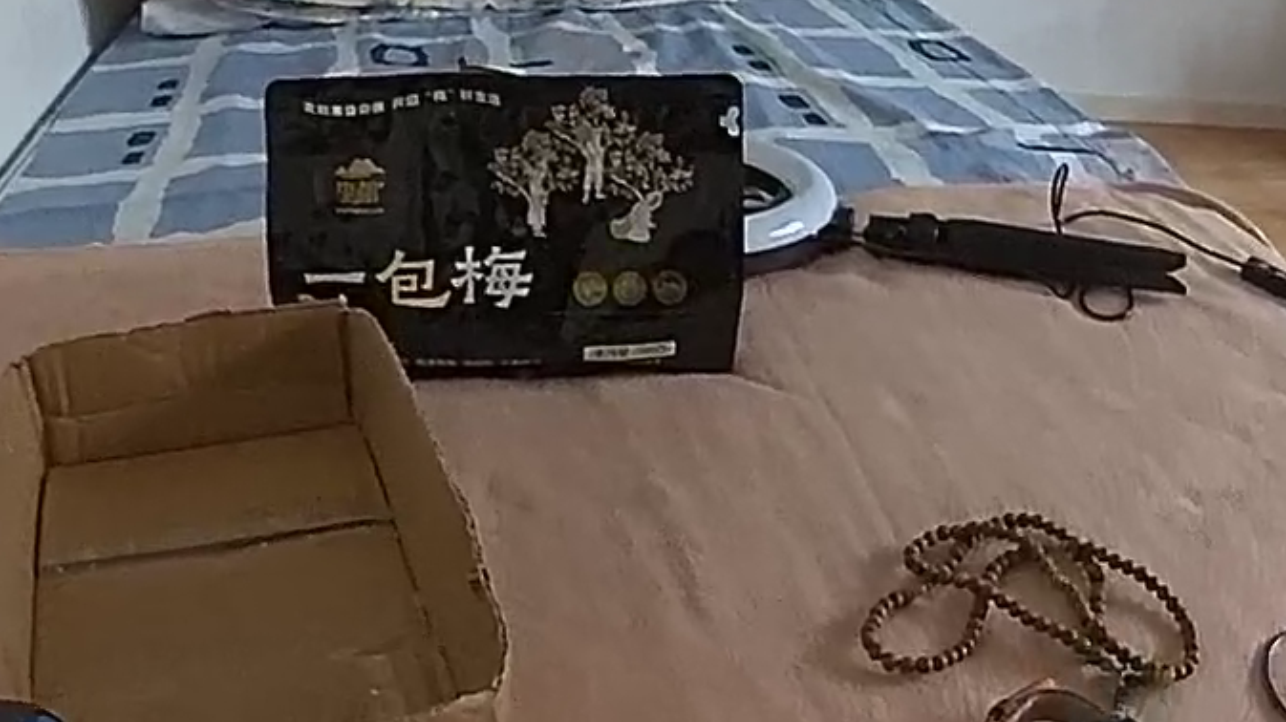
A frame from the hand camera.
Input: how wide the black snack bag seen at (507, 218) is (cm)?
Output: Roughly 14.8 centimeters
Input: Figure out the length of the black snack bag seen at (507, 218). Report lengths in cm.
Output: Roughly 23.4 centimeters
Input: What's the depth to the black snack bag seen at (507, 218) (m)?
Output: Roughly 0.575 meters
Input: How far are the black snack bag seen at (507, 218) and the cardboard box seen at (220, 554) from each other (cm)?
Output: Roughly 21.7 centimeters
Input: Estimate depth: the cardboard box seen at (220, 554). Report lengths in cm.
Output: Roughly 47.0 centimeters
